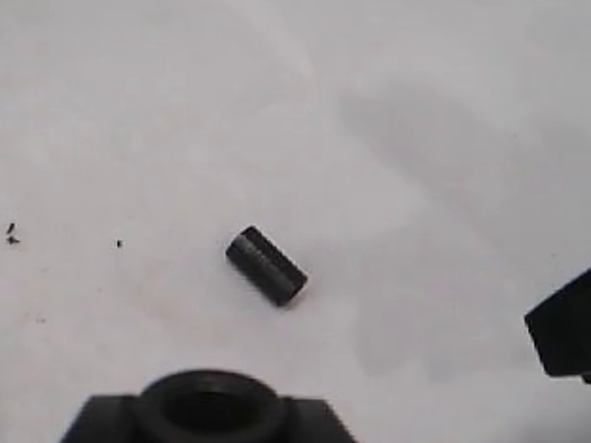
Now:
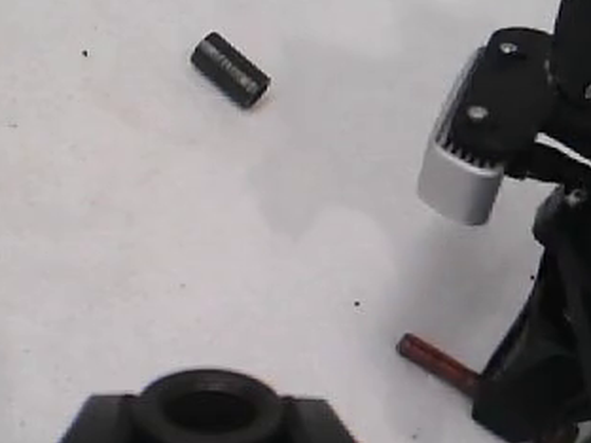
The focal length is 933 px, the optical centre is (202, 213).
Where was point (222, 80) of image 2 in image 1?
[258, 277]
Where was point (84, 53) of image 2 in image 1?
[117, 244]
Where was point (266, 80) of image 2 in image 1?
[303, 278]
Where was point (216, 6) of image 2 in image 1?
[253, 200]
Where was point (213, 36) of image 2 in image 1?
[250, 231]
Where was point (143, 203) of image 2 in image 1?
hidden
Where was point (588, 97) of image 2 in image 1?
moved
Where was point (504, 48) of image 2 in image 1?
moved
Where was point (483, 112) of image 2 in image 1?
moved
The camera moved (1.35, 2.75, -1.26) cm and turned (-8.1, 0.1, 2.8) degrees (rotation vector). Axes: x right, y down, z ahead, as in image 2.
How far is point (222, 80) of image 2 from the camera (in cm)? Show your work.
In image 1: (258, 277)
Lens distortion: small
Without the rotation = (258, 277) rotated by (8.1, -0.1, -2.8) degrees = (256, 142)
Shift in y = 142 - 80 = 62 px
Pixels from centre = 142 - 213 = -71 px
Depth = (focal length * move down - pixels from centre * move ahead) / shift = (933 * 2.75 - (-71) * (-1.26)) / 62 = (2565.75 - 89.46) / 62 = 2476.29 / 62 = 39.9 cm
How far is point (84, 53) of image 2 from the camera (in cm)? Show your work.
In image 1: (117, 244)
Lens distortion: small
Without the rotation = (117, 244) rotated by (8.1, -0.1, -2.8) degrees = (113, 116)
Shift in y = 116 - 53 = 63 px
Pixels from centre = 116 - 213 = -97 px
Depth = (focal length * move down - pixels from centre * move ahead) / shift = (933 * 2.75 - (-97) * (-1.26)) / 63 = (2565.75 - 122.22) / 63 = 2443.53 / 63 = 38.8 cm
